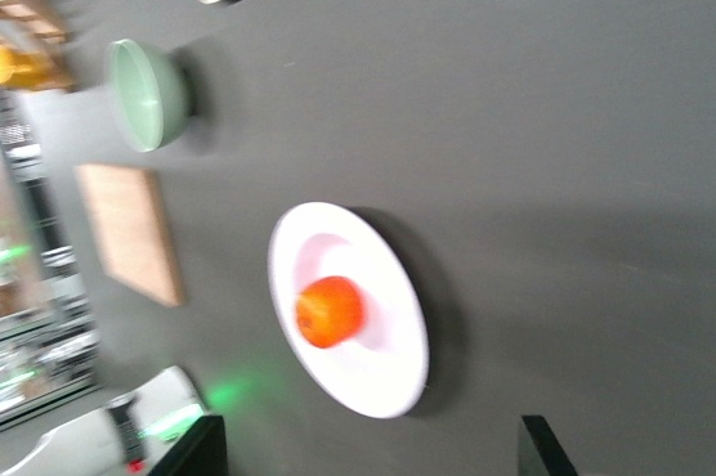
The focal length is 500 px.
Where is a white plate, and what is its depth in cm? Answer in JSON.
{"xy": [375, 371], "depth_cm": 49.1}
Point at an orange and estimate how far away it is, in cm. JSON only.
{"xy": [330, 311], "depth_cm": 46.5}
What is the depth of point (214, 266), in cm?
72.2
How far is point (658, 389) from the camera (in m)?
0.316
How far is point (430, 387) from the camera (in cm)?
46.9
